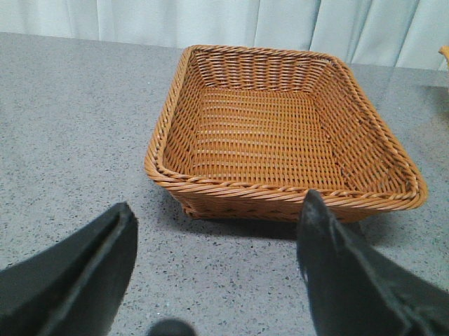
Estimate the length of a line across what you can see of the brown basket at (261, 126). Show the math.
True span ≈ 24.1 cm
Edge pixels: (155, 130), (395, 138)
Apparent span = √((395 − 155)² + (138 − 130)²) = 240 px
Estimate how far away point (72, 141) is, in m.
0.415
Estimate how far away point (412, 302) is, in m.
0.065
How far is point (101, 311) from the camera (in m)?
0.087
